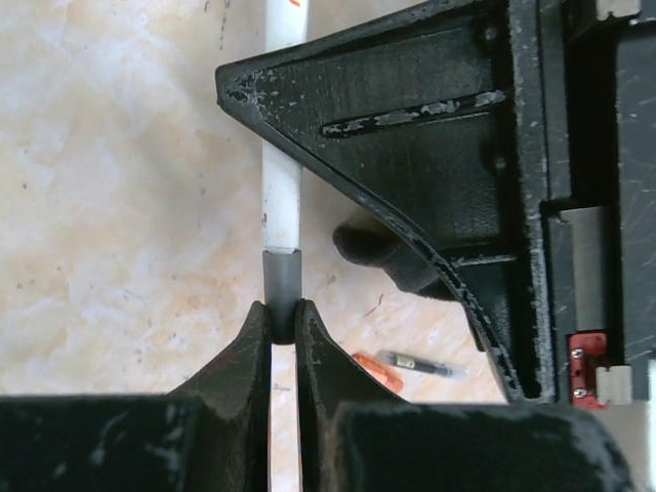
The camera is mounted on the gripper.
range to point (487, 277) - 111 mm
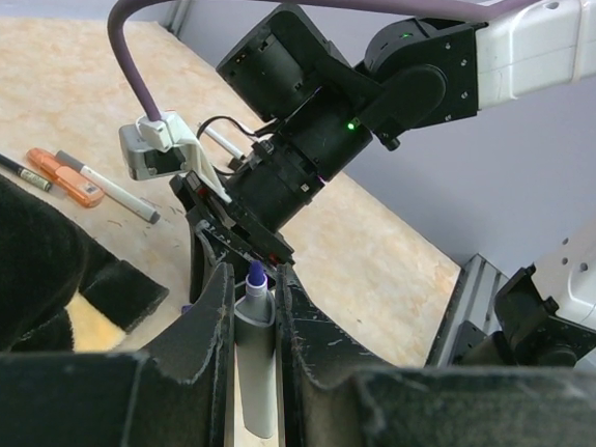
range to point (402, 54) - 284 mm
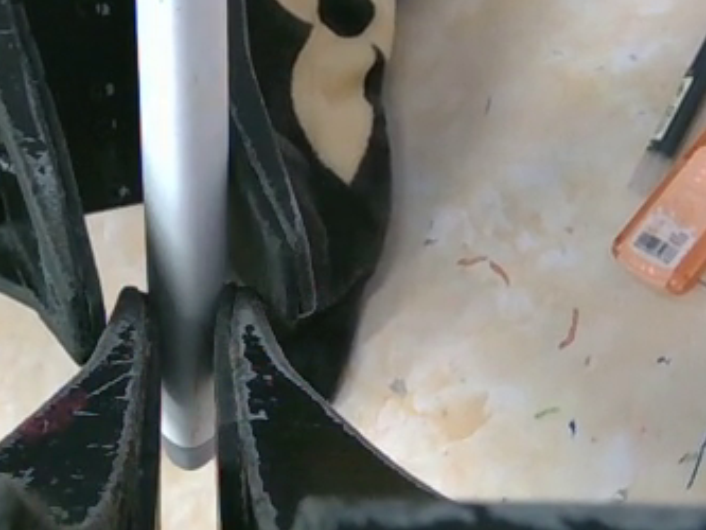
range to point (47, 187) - 128 mm
